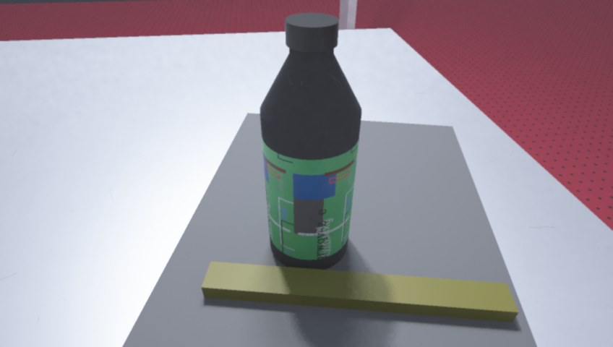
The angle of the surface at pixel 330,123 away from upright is 29°.
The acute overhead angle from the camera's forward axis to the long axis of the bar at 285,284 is 85°.
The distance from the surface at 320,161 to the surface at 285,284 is 9.8 centimeters.
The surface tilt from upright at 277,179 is 0°.
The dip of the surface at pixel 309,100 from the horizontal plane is 61°.
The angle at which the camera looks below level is 37°.
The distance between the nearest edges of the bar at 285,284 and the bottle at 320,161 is 0.6 centimeters.
